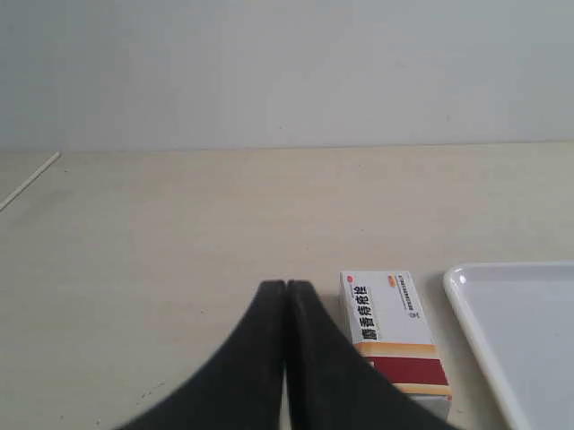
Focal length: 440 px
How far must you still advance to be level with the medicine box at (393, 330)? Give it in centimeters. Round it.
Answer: 16 cm from the fingertips.
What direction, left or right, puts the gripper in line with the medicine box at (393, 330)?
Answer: Right, judging by the image.
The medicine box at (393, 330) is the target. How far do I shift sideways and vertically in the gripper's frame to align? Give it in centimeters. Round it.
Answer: Go 8 cm to the right and 13 cm down.
